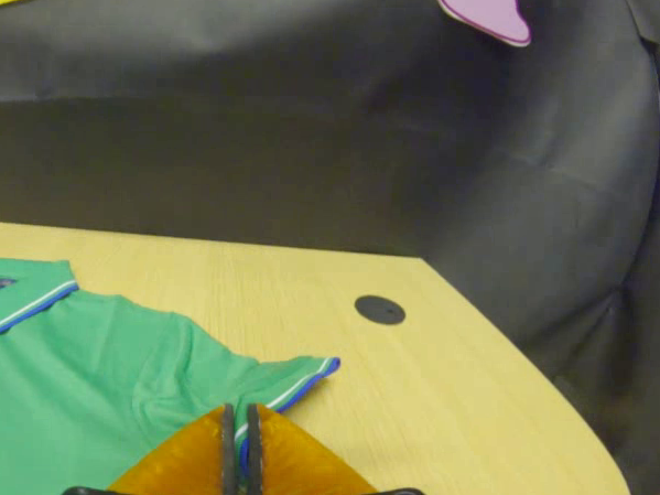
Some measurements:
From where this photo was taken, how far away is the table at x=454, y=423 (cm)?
22.1 centimetres
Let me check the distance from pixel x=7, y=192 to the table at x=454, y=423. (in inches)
21.6 inches
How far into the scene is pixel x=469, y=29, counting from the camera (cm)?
32.6 centimetres
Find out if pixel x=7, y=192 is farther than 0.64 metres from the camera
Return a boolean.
False
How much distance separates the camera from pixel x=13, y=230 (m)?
0.312 metres
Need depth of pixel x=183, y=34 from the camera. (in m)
0.272 metres
